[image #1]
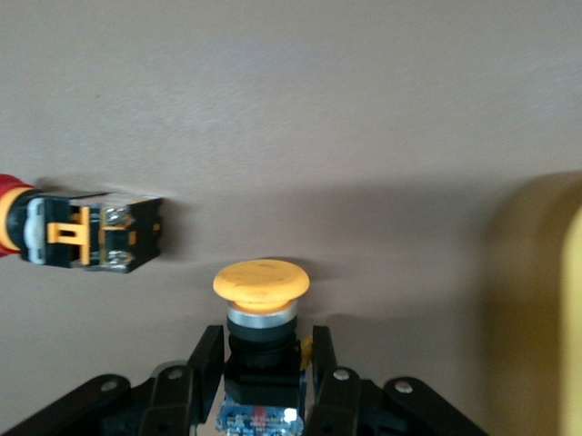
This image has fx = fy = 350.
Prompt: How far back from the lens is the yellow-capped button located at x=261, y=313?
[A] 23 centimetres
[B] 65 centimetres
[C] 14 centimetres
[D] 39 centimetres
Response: C

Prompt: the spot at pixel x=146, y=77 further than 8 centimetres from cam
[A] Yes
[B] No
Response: A

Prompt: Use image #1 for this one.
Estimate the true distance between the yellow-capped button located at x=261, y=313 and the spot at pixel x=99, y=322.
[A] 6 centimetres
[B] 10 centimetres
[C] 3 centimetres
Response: B

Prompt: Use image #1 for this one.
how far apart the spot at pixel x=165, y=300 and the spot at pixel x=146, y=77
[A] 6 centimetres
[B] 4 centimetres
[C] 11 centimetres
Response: C

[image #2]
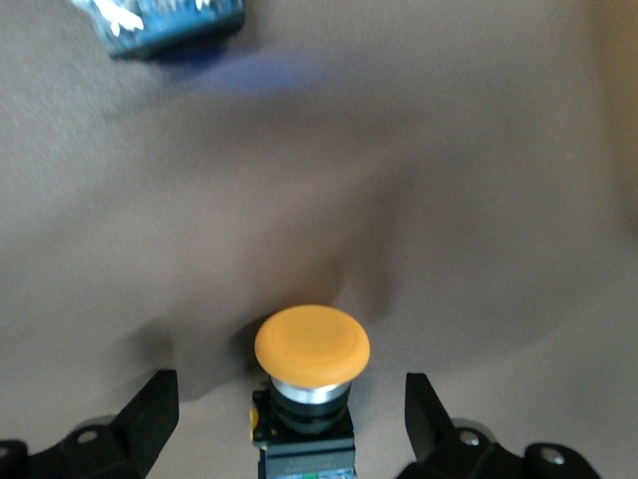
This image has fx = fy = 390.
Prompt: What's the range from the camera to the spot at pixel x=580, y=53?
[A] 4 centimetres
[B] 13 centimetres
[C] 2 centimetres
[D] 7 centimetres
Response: B

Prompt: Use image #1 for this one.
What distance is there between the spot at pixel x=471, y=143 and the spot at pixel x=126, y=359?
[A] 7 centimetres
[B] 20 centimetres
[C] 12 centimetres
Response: B

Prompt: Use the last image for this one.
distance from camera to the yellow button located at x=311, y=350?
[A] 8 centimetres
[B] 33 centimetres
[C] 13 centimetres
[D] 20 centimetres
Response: C

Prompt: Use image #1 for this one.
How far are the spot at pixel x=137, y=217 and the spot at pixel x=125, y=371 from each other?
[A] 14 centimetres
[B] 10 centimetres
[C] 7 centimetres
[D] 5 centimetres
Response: B

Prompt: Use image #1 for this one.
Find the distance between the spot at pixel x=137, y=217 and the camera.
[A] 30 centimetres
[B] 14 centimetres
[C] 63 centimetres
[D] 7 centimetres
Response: B

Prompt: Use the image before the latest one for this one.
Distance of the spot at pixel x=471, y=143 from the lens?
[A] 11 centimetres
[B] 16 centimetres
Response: B

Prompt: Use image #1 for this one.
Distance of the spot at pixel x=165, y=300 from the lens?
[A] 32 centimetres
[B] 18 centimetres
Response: B

